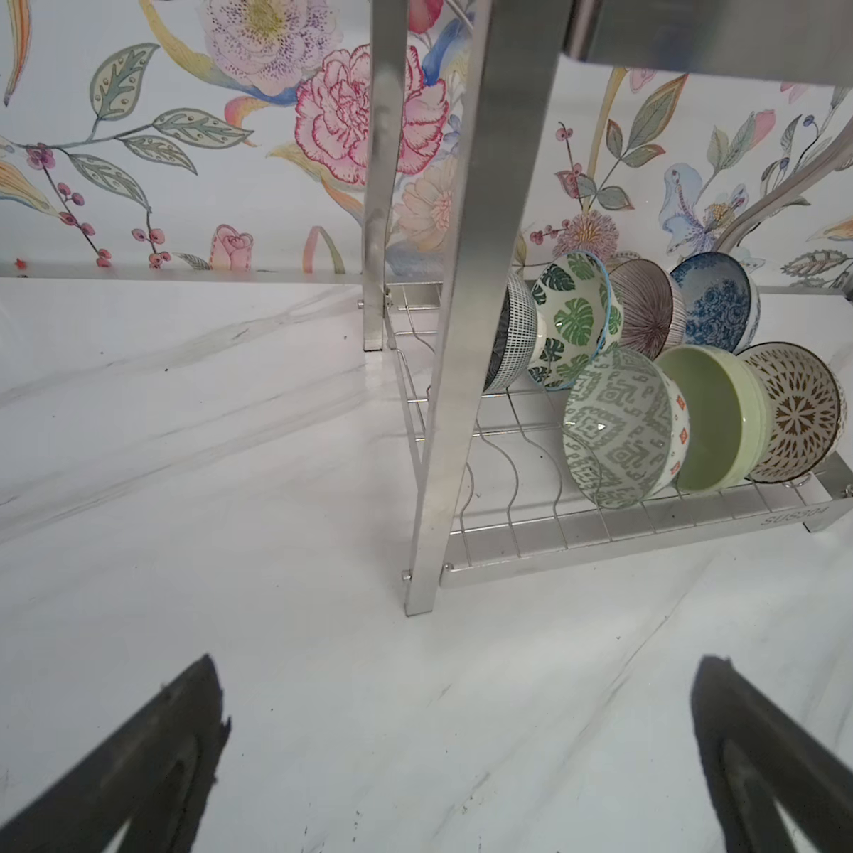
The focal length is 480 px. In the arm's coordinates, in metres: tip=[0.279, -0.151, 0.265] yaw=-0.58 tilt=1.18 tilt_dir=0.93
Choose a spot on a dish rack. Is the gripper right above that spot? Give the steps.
Dish rack: at (505, 519)
Spot straight below the gripper: (394, 804)
Gap right in the image ≈ 0.082 m
Gap up in the image ≈ 0.185 m
Image right, in the arm's axes = (cos(yaw), sin(yaw)) = (cos(-0.58), sin(-0.58)) = (0.836, -0.548)
Image up, in the arm's axes = (-sin(yaw), cos(yaw)) = (0.548, 0.836)
Move = gap right · image right + gap up · image up = 0.082 · (0.836, -0.548) + 0.185 · (0.548, 0.836) = (0.170, 0.110) m
Target = tip + move = (0.279, -0.151) + (0.170, 0.110) = (0.449, -0.041) m
Distance to move = √(0.170² + 0.110²) = 0.202 m
Lined up (within 0.02 m)? 0.202 ≥ 0.02, so no
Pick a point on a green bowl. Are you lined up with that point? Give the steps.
Green bowl: at (719, 383)
Spot straight below the gripper: (394, 804)
Gap right in the image ≈ 0.219 m
Gap up in the image ≈ 0.227 m
Image right, in the arm's axes = (cos(yaw), sin(yaw)) = (cos(-0.58), sin(-0.58)) = (0.836, -0.548)
Image up, in the arm's axes = (-sin(yaw), cos(yaw)) = (0.548, 0.836)
Move = gap right · image right + gap up · image up = 0.219 · (0.836, -0.548) + 0.227 · (0.548, 0.836) = (0.307, 0.070) m
Target = tip + move = (0.279, -0.151) + (0.307, 0.070) = (0.586, -0.081) m
Distance to move = √(0.307² + 0.070²) = 0.315 m
Lined up (within 0.02 m)? 0.315 ≥ 0.02, so no
